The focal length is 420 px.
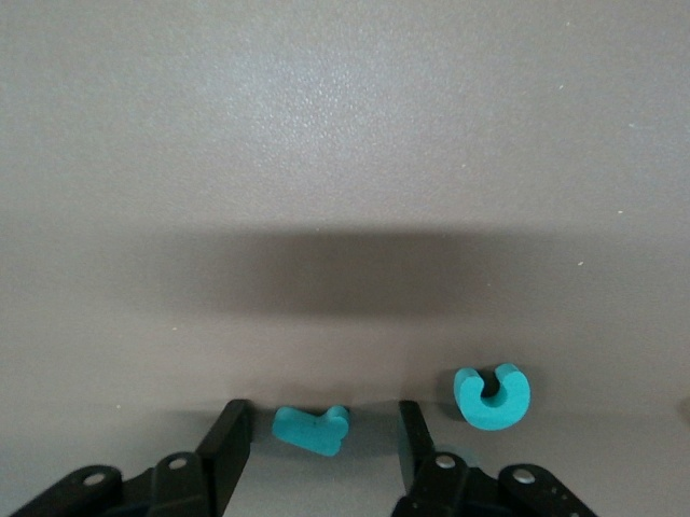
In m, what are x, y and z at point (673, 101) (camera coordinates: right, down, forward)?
(0.102, -0.051, 0.130)

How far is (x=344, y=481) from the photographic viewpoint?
6.15 inches

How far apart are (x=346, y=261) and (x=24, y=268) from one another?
0.364 ft

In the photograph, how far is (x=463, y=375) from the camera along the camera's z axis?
14.5 centimetres

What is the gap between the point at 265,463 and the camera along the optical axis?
15.5 centimetres

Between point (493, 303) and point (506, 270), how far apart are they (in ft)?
0.039

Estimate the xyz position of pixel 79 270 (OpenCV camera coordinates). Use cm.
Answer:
(-9.3, 0.3, 14.2)

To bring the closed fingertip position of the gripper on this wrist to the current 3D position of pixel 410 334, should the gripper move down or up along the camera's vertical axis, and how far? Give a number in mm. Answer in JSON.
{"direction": "up", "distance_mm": 37}

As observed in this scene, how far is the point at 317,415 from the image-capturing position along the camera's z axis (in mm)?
152

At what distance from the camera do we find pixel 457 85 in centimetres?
13.0

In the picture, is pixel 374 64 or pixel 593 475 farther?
pixel 593 475

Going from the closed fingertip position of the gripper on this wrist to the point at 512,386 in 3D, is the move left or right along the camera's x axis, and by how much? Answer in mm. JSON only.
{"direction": "right", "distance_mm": 66}

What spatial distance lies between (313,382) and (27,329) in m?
0.103

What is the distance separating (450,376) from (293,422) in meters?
0.058

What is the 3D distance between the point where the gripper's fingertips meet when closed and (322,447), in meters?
0.017

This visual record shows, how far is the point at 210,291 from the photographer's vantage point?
0.143 m

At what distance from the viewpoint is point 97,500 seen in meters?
0.099

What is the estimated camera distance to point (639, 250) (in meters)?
0.139

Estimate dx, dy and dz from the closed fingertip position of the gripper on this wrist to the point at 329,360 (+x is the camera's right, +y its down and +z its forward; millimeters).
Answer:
(4, -28, -17)

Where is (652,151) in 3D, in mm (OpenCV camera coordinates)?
(98, -36, 133)

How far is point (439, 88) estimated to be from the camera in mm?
130

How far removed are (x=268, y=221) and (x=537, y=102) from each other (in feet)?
0.307

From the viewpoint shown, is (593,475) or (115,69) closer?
(115,69)

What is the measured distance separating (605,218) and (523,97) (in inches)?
1.90

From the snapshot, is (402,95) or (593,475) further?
(593,475)
